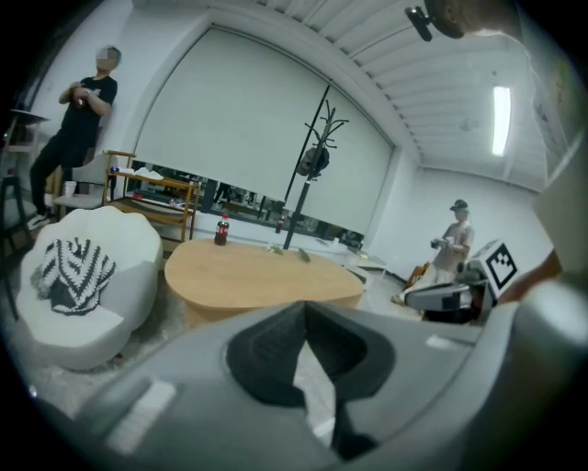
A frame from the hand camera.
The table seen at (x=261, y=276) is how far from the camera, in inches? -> 21.1 in
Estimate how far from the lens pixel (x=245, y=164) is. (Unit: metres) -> 1.298 m
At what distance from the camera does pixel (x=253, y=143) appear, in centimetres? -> 126.1 cm
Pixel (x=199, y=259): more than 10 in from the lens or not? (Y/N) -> Y
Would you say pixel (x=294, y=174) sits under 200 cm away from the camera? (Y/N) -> Y
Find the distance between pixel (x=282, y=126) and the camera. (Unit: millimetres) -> 1326 mm
